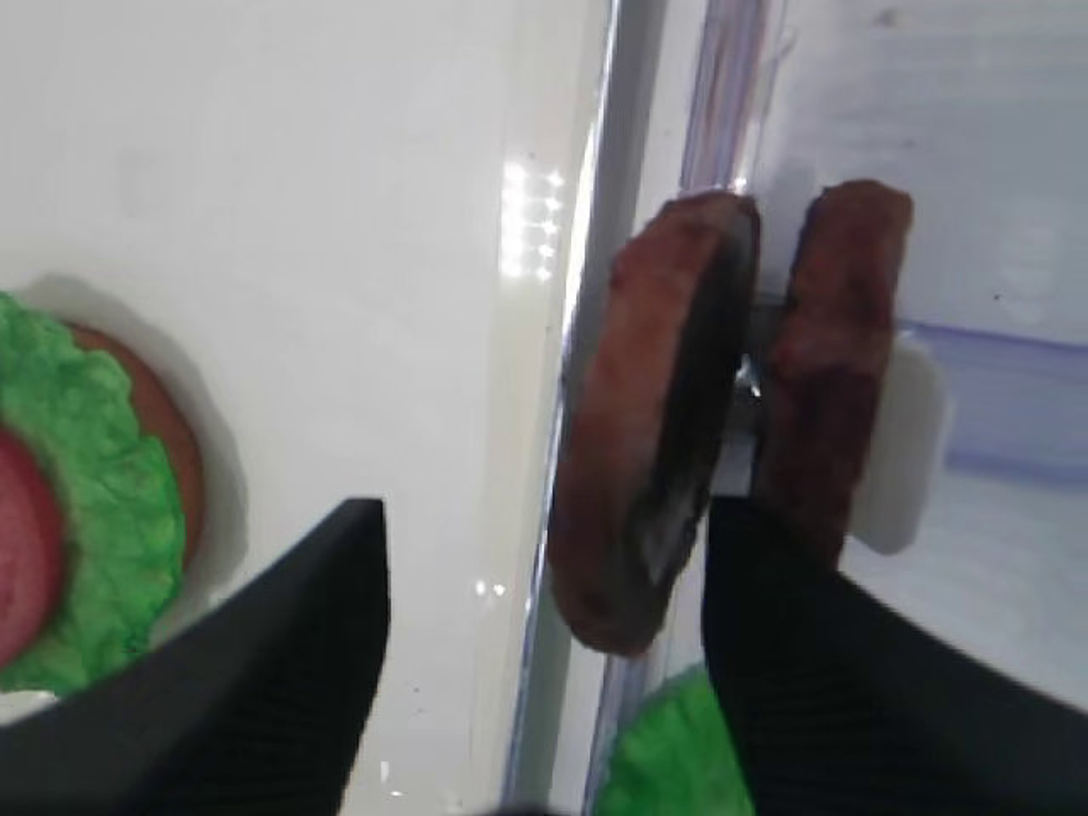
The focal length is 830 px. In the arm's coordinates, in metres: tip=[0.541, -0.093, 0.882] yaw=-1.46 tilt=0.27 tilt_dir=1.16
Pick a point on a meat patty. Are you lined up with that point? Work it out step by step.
Meat patty: at (657, 427)
Going straight down, the gripper lands at: (550, 543)
Gap right in the picture ≈ 0.015 m
Gap up in the picture ≈ 0.019 m
Picture right, in the arm's axes = (cos(yaw), sin(yaw)) = (cos(-1.46), sin(-1.46)) = (0.111, -0.994)
Picture up, in the arm's axes = (-sin(yaw), cos(yaw)) = (0.994, 0.111)
Move = gap right × picture right + gap up × picture up = 0.015 × (0.111, -0.994) + 0.019 × (0.994, 0.111) = (0.021, -0.013) m
New position = tip + move = (0.541, -0.093) + (0.021, -0.013) = (0.562, -0.106) m
Length of the move = √(0.021² + (-0.013)²) = 0.025 m
Lined up (within 0.02 m)? 0.025 ≥ 0.02, so no
